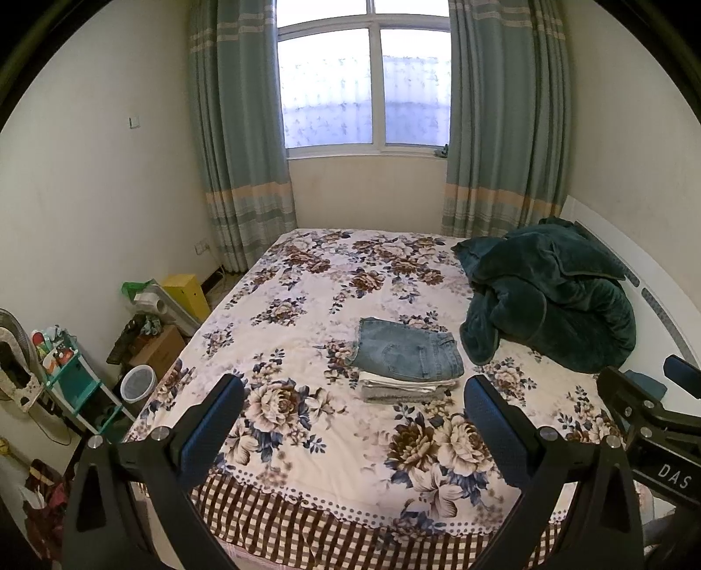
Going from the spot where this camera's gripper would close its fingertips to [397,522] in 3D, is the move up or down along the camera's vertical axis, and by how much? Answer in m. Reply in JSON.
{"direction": "down", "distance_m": 0.497}

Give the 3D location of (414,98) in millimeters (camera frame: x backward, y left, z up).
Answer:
(-1507, -444, 1429)

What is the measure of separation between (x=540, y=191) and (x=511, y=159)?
0.302 m

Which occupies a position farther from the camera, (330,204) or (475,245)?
(330,204)

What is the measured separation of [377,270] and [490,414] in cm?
126.9

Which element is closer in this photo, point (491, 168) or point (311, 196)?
point (491, 168)

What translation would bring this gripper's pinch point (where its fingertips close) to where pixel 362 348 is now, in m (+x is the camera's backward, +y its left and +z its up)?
(-0.596, -0.026, -0.107)

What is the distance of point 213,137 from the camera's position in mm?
1577

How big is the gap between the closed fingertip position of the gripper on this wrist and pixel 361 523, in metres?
0.598

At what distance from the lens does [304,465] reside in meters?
0.594

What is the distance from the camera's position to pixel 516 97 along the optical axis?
3.644 ft

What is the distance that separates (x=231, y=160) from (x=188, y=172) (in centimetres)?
40.1

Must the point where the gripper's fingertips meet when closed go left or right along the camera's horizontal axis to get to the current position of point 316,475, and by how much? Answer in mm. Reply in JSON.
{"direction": "left", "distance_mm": 93}

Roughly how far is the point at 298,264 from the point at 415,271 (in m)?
0.628

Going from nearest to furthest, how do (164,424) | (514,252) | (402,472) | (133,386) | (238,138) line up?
(402,472)
(164,424)
(514,252)
(133,386)
(238,138)

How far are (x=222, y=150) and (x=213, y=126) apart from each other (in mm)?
227

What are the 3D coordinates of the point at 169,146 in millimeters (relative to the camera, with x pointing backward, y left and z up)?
(-1416, 1371, 1122)

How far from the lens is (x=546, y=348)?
813 mm

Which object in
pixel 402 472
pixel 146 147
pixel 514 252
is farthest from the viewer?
pixel 146 147

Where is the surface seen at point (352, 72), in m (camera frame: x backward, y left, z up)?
(-1.435, 0.007, 1.625)

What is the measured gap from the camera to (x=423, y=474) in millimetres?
564

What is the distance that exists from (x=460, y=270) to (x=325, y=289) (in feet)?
2.292

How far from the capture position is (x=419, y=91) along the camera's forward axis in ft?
4.816

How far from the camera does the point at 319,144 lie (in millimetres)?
1816

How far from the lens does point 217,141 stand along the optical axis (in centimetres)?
160.5

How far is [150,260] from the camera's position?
1.509 meters

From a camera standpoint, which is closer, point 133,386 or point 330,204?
point 133,386
